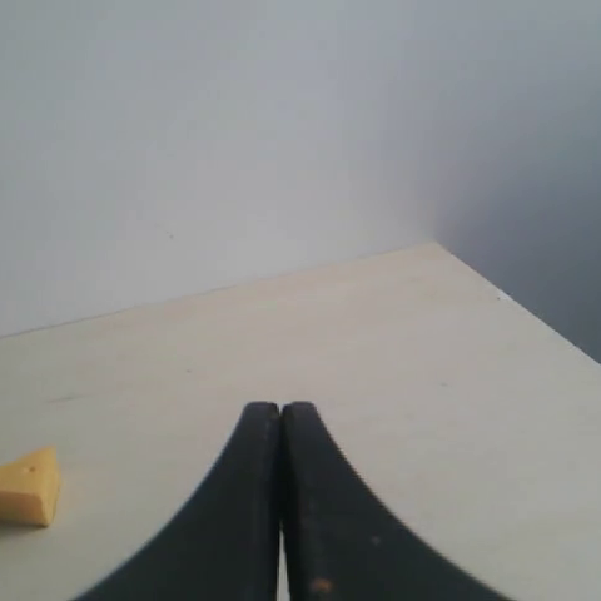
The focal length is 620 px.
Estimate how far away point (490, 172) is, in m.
0.740
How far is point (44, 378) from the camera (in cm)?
60.2
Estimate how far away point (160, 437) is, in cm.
51.6
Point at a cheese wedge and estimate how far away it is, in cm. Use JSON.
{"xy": [19, 491], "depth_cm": 43.6}
